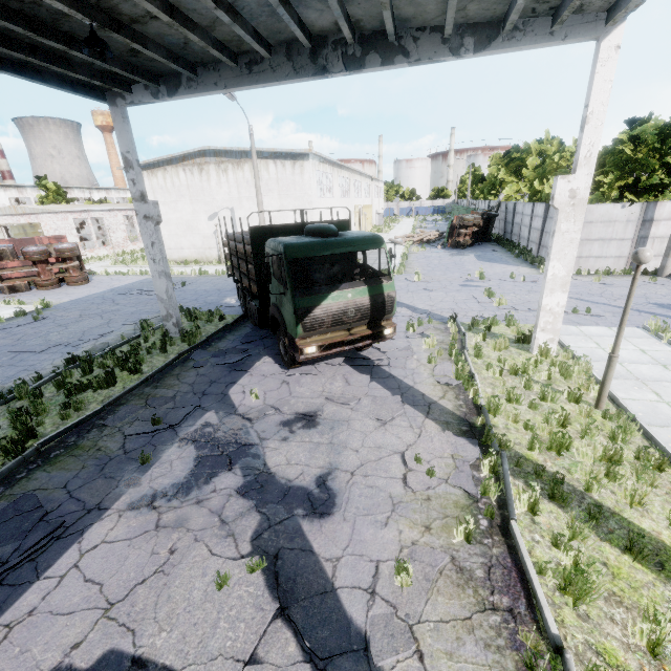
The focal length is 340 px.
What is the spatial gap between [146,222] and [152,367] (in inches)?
198

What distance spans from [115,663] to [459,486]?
4982mm

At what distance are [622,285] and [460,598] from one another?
18724 millimetres

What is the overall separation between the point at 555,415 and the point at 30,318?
21.5 metres

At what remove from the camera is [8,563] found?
474 centimetres

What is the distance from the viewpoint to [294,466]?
6.26 metres

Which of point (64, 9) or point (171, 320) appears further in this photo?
point (171, 320)

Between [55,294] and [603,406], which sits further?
[55,294]

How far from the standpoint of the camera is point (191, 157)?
88.4ft

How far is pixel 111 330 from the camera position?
14.0m

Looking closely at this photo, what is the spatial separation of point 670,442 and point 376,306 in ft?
21.1

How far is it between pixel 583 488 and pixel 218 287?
19.6 m

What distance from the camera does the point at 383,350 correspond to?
10664 millimetres

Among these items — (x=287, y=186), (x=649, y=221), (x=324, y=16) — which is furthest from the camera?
(x=287, y=186)

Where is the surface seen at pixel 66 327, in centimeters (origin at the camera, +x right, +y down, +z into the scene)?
(-1178, -34, 1470)

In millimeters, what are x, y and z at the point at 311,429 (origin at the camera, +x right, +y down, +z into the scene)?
(-510, 2029, 7254)

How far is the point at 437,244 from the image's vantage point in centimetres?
3381

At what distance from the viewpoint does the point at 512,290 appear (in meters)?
16.7

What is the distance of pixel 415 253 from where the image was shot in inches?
1167

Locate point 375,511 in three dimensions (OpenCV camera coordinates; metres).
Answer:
(0.63, 2.76, 5.27)

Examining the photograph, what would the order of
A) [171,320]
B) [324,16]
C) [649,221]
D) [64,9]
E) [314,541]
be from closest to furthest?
[314,541] < [64,9] < [324,16] < [171,320] < [649,221]

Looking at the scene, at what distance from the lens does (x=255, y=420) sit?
7637 mm

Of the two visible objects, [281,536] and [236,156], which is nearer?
[281,536]
